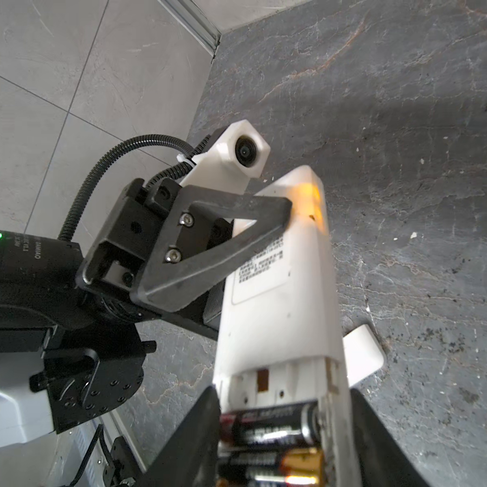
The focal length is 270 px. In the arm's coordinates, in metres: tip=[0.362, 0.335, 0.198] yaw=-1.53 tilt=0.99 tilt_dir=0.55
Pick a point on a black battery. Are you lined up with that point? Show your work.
Black battery: pixel (285, 427)
Going straight down, the gripper lands at: (280, 400)
Offset right in the image ≈ 0.010 m
Offset up in the image ≈ -0.004 m
Image right, in the arm's axes = (cos(yaw), sin(yaw)) = (cos(-1.53), sin(-1.53)) = (0.041, -0.999)
Image up, in the arm's axes = (-sin(yaw), cos(yaw)) = (0.999, 0.041)
Move = offset right · image right + offset up · image up = 0.010 · (0.041, -0.999) + (-0.004) · (0.999, 0.041) = (-0.004, -0.010) m
Target = tip + move = (0.362, 0.335) + (-0.004, -0.010) = (0.358, 0.325) m
Distance to move = √((-0.004)² + (-0.010)²) = 0.011 m
Lined up (within 0.02 m)? 0.011 < 0.02, so yes
